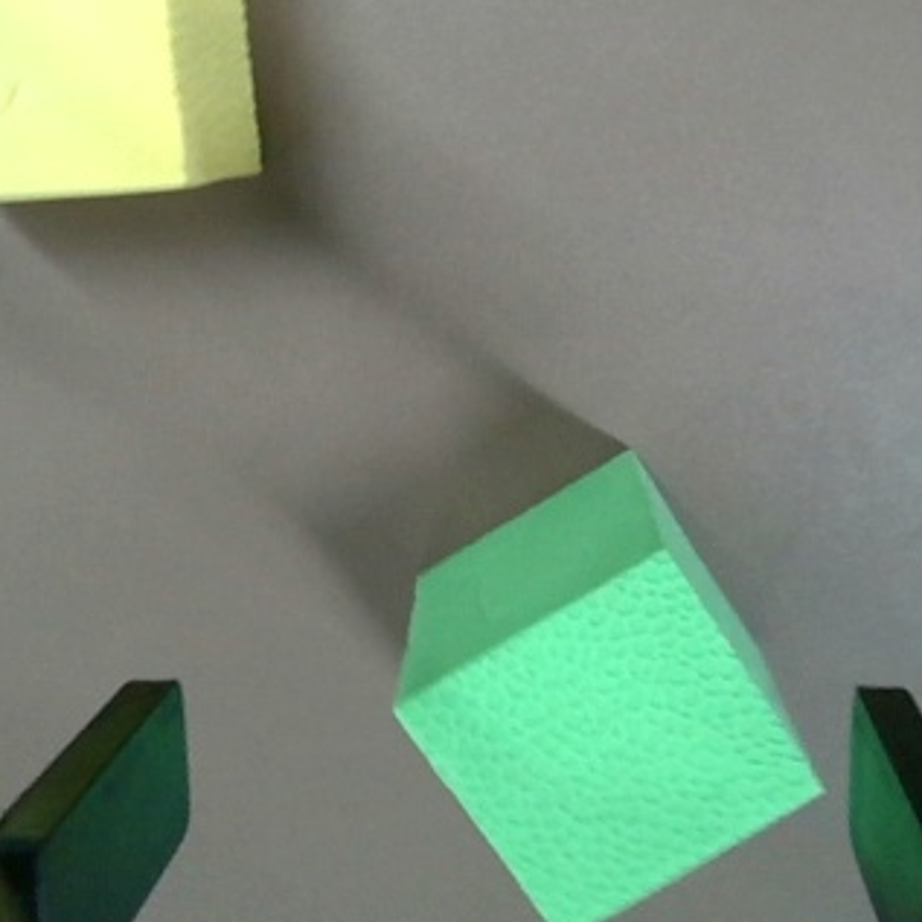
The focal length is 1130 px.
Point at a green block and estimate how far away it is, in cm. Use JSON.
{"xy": [588, 696], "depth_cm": 21.0}
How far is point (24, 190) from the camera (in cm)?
18.9
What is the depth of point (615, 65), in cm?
25.0
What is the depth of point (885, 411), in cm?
26.9
